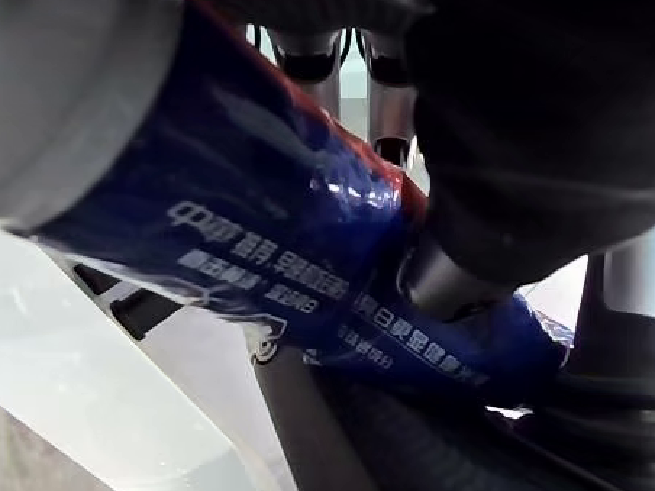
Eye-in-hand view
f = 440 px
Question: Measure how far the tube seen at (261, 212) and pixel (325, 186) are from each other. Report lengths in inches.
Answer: about 0.5 in

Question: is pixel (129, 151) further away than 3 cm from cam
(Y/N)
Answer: Y

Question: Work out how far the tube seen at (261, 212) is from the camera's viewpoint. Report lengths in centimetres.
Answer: about 7.9 cm

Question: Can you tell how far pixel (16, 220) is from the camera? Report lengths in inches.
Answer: about 2.8 in

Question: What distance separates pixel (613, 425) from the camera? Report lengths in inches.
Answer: about 3.7 in

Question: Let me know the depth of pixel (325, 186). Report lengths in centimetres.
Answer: about 8.5 cm

